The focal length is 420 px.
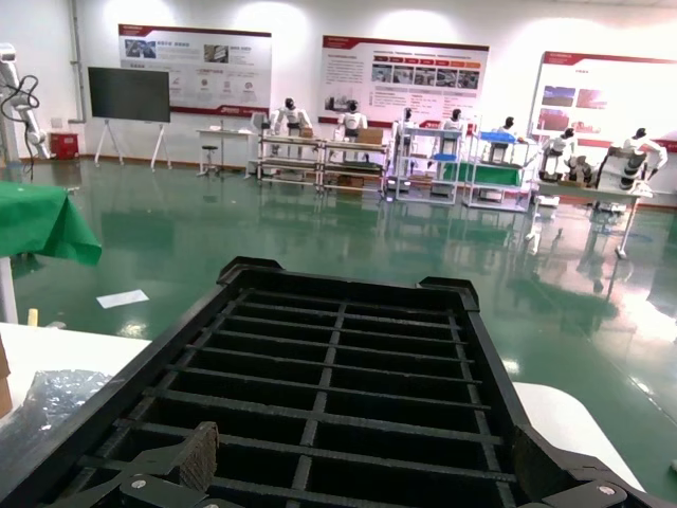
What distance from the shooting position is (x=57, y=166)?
24.225 ft

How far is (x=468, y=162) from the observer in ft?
20.73

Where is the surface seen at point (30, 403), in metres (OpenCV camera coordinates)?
(-0.363, 0.172, 0.478)

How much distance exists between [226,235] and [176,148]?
14.464 feet

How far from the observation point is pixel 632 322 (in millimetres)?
2903

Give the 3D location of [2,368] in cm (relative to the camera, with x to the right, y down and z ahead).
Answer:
(-39.6, 13.1, 48.0)

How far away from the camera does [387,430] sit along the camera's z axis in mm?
334

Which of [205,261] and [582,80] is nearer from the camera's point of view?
[205,261]

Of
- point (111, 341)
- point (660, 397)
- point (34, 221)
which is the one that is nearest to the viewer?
point (111, 341)

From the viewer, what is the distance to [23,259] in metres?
3.00

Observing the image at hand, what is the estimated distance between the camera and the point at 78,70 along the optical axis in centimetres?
767.5

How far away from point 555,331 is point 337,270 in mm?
1622

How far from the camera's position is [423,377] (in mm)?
398

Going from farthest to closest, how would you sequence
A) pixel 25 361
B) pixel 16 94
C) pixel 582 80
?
pixel 582 80
pixel 16 94
pixel 25 361

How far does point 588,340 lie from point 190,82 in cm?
725.9

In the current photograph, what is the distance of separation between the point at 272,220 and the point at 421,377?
15.050ft

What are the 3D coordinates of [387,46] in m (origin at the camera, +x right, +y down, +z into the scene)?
(0.758, -3.400, 6.649)

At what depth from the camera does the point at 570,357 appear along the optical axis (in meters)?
2.31

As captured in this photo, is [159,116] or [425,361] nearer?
[425,361]

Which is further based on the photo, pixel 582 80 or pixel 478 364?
pixel 582 80

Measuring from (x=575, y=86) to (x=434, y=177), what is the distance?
2.51 metres

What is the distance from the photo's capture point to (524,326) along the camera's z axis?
266.8 centimetres

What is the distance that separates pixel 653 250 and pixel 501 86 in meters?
3.26
